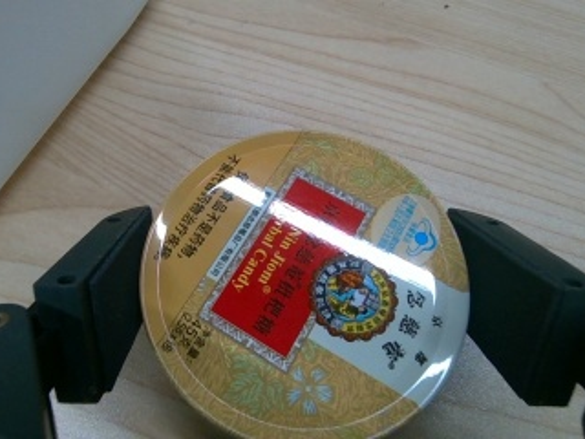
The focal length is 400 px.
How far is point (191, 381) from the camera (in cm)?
6.5
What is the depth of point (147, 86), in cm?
13.4
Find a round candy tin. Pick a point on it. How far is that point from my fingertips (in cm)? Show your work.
Where the fingertips would meet: at (295, 242), depth ≈ 11.2 cm
Round candy tin: at (306, 297), depth ≈ 7.0 cm
Ahead = object depth - fingertip depth = 7.0 - 11.2 = -4.2 cm
Right of the fingertips ≈ -0.1 cm
Down from the fingertips ≈ 0.7 cm
Straight-line distance = sqrt(ahead^2 + right^2 + down^2) = sqrt((-4.2)^2 + (-0.1)^2 + 0.7^2) = 4.3 cm
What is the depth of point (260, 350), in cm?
6.7
